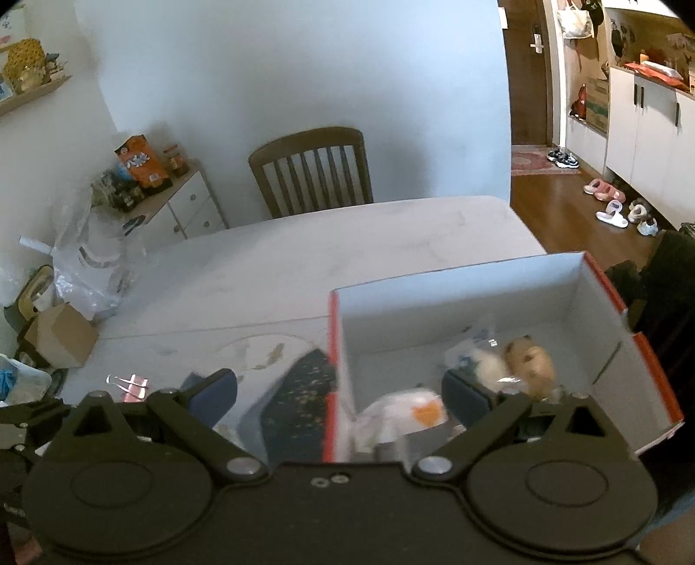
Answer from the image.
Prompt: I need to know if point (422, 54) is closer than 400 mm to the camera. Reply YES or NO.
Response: NO

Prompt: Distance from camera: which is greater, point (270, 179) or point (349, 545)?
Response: point (270, 179)

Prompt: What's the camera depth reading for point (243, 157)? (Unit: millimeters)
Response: 1197

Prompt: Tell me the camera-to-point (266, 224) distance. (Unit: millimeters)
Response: 680

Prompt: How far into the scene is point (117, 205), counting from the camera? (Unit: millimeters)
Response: 1017

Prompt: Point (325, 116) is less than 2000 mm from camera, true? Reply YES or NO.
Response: YES

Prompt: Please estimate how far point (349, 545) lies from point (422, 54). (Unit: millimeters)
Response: 1248

